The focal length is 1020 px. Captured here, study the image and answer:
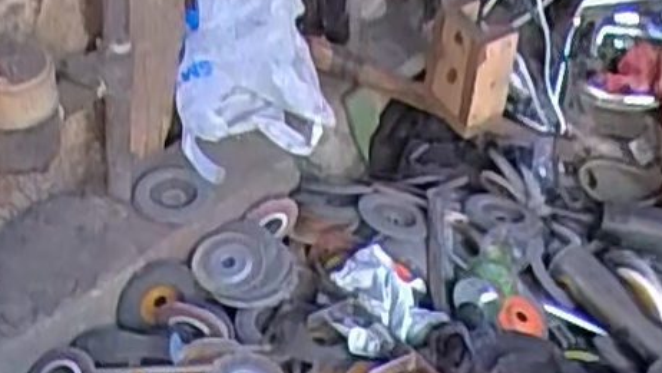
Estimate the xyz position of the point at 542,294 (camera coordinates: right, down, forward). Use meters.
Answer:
(0.267, 0.137, 1.300)

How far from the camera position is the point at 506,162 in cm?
142.6

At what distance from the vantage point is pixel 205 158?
4.102 ft

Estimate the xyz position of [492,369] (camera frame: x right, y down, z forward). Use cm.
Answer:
(17.3, 19.6, 109.4)

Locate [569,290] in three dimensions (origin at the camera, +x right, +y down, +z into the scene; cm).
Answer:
(30.2, 13.2, 130.6)

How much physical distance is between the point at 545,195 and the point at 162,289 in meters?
0.592

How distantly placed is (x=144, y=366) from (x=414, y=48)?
2.333ft

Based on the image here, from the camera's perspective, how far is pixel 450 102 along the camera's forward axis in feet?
4.426

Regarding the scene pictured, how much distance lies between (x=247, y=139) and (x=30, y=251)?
329mm

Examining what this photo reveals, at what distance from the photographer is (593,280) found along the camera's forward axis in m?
1.325

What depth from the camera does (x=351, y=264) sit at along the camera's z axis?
4.001 feet

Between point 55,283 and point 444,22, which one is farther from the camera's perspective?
point 444,22

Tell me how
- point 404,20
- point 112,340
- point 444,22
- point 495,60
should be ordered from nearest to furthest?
1. point 112,340
2. point 495,60
3. point 444,22
4. point 404,20

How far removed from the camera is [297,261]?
127.5 cm

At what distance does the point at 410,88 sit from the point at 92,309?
2.004ft

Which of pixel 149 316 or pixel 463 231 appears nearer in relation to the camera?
pixel 149 316

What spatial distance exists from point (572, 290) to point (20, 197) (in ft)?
2.263

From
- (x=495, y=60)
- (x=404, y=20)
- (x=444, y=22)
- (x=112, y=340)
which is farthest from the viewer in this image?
(x=404, y=20)

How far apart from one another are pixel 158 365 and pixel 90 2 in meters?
0.384

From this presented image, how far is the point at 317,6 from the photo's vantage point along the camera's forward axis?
4.960 ft

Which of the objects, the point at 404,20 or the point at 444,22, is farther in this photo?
the point at 404,20

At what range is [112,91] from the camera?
3.458 feet

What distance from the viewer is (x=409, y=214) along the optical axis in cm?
132.1
